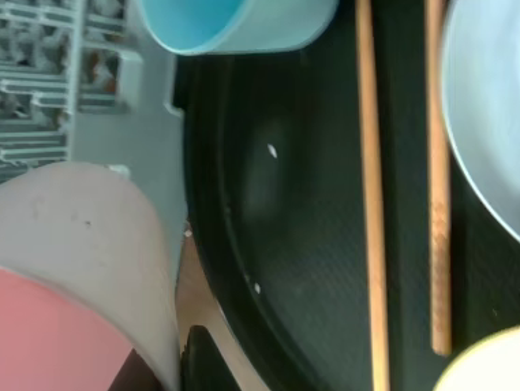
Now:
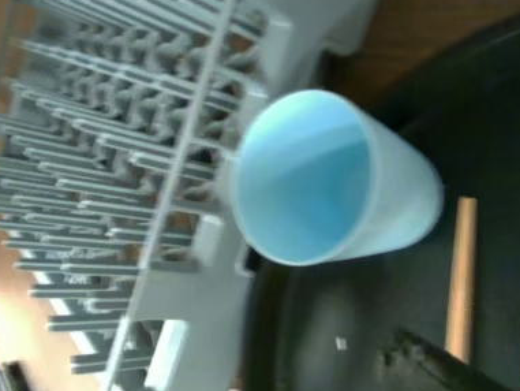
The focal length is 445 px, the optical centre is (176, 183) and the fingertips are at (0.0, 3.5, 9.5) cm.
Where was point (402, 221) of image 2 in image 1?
[298, 5]
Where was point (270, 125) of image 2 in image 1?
out of view
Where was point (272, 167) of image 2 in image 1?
out of view
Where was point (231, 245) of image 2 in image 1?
[156, 84]
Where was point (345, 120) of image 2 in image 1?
out of view
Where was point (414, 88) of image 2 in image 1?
out of view
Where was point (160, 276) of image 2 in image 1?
[89, 119]
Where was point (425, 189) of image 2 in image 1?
out of view
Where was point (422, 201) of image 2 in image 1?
out of view
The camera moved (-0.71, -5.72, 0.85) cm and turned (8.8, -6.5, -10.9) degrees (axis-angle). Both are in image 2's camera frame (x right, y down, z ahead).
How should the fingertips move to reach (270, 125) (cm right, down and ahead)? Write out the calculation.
In image 1: out of view, so can't triangulate
Depth: about 21.7 cm
Right of the camera = (x - centre x) * depth / focal length = (270 - 176) * 21.7 / 445 = 4.6 cm
Down from the camera = (y - centre y) * depth / focal length = (125 - 183) * 21.7 / 445 = -2.8 cm
Offset = (right, down, depth) - fingertips = (4.6, -2.8, 21.7) - (0.0, 3.5, 9.5) = (4.6, -6.3, 12.2) cm
Would closing now pinch that exact spot? no
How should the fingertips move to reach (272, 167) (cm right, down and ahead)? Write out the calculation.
In image 1: out of view, so can't triangulate
Depth: about 22.5 cm
Right of the camera = (x - centre x) * depth / focal length = (272 - 176) * 22.5 / 445 = 4.9 cm
Down from the camera = (y - centre y) * depth / focal length = (167 - 183) * 22.5 / 445 = -0.8 cm
Offset = (right, down, depth) - fingertips = (4.9, -0.8, 22.5) - (0.0, 3.5, 9.5) = (4.9, -4.3, 13.0) cm
Would closing now pinch that exact spot? no
